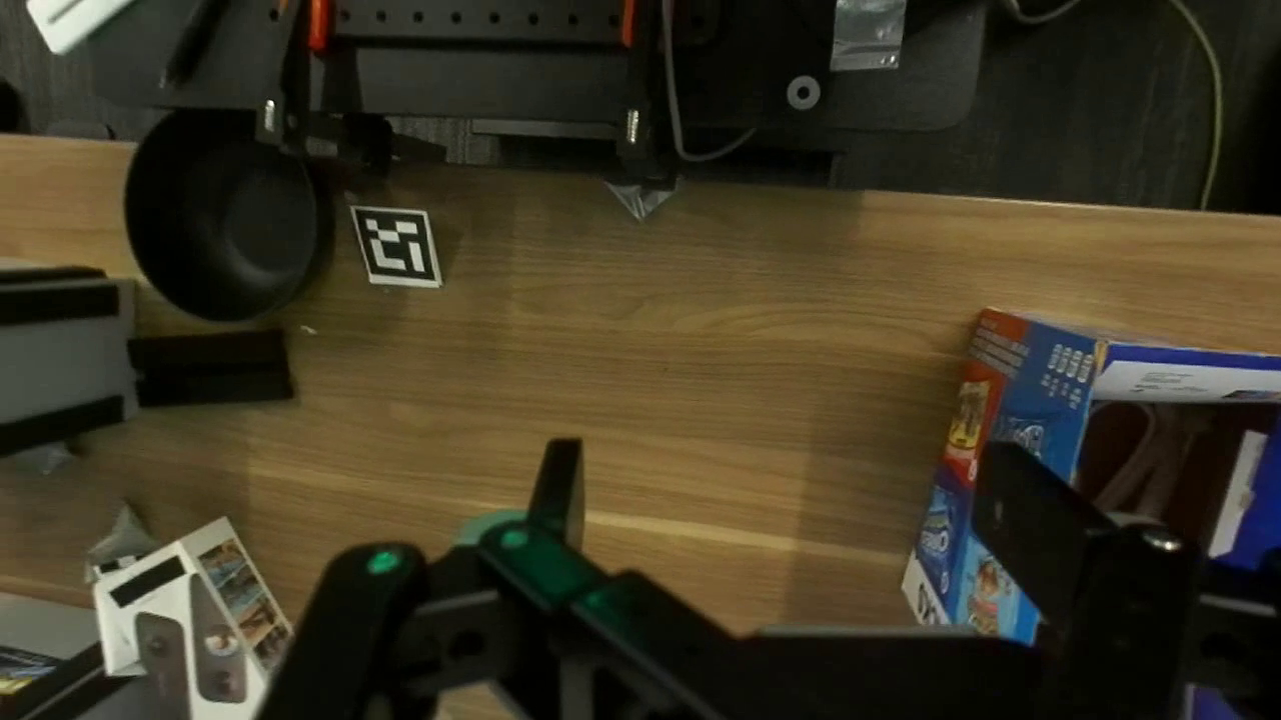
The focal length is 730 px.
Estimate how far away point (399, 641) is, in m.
0.097
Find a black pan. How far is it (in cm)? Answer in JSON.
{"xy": [224, 221], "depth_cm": 64.5}
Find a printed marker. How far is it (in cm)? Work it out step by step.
Position in the image: (394, 246)
Opposite edges: (388, 208), (404, 285)
Size in pixels = sqrt((404 - 388)**2 + (285 - 208)**2) = 79 px
True size ~ 6.7 cm
Distance = focal length * true size / size in pixels = 730 * 6.7 / 79 = 61.9 cm
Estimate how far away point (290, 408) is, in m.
0.680
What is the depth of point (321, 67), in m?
0.495
